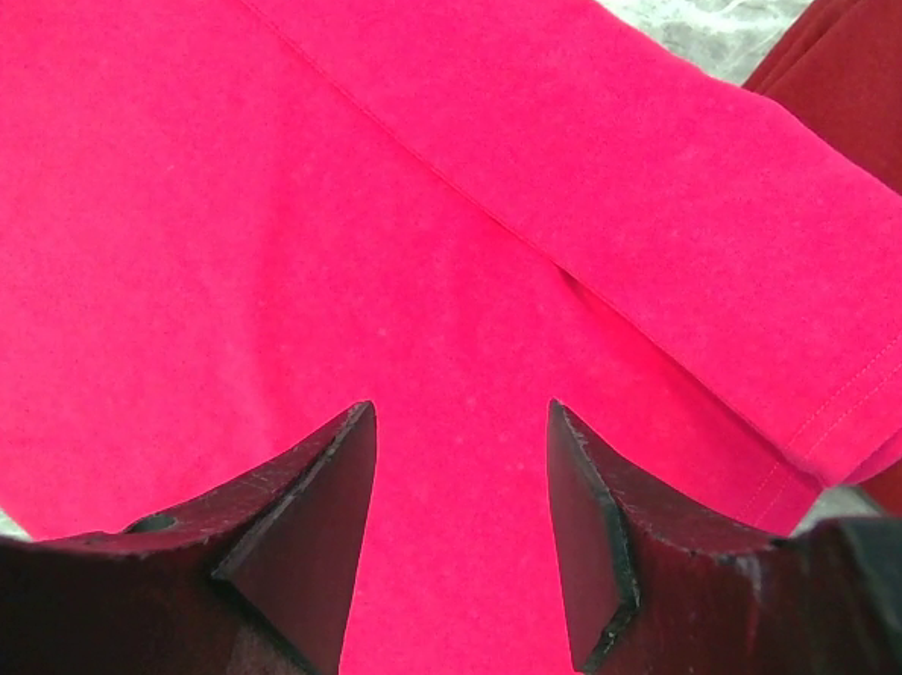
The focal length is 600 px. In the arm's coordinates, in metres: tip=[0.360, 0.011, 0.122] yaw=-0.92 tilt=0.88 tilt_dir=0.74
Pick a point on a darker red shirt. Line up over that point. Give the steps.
Darker red shirt: at (878, 75)
Where the gripper would land: (500, 386)
Gap right in the picture ~ 0.142 m
Gap up in the picture ~ 0.117 m
Picture right, in the arm's axes = (cos(yaw), sin(yaw)) = (cos(-0.92), sin(-0.92)) = (0.606, -0.796)
Picture up, in the arm's axes = (-sin(yaw), cos(yaw)) = (0.796, 0.606)
Move = gap right * picture right + gap up * picture up = 0.142 * (0.606, -0.796) + 0.117 * (0.796, 0.606) = (0.179, -0.042) m
Goal = tip + move = (0.360, 0.011) + (0.179, -0.042) = (0.539, -0.031) m
Distance to move = sqrt(0.179**2 + (-0.042)**2) = 0.184 m
Already lined up (within 0.02 m)? 0.184 >= 0.02, so no
